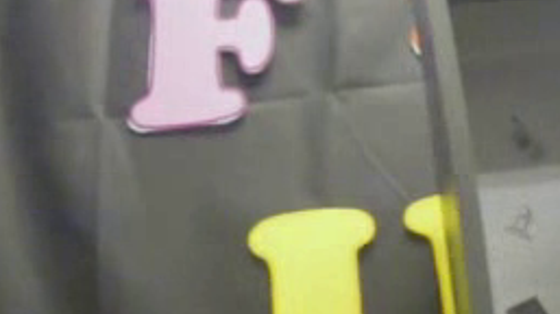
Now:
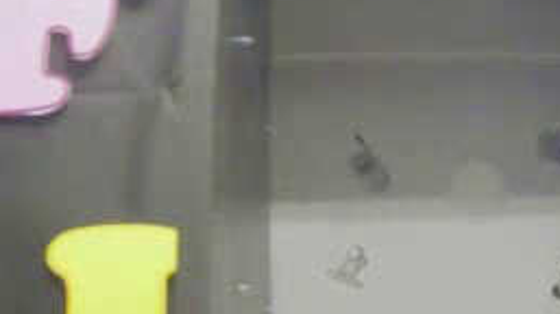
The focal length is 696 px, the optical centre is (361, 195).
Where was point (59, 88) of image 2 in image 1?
[236, 99]
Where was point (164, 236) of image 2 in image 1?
[354, 216]
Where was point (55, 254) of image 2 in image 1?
[256, 240]
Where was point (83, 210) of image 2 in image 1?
[274, 201]
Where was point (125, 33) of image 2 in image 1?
[286, 47]
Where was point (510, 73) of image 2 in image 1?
out of view
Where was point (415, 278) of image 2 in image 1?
out of view
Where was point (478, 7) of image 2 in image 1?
out of view
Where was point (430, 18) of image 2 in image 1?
out of view
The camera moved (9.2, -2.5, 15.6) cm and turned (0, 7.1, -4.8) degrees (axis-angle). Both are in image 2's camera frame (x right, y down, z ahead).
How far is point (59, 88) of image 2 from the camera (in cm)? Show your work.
Same point in image 1: (236, 99)
Lens distortion: too large to triangulate
Depth by eye ≈ 81.0 cm
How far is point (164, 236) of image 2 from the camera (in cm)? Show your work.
Same point in image 1: (354, 216)
Lens distortion: too large to triangulate
Depth by eye ≈ 73.5 cm
